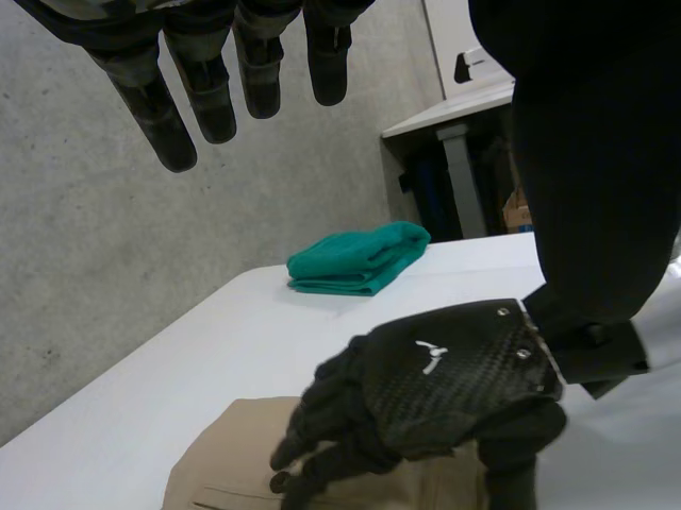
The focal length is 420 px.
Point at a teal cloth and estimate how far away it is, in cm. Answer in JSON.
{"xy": [348, 262], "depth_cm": 65.2}
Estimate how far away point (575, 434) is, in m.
0.305
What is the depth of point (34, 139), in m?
0.640
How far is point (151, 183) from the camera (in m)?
0.807
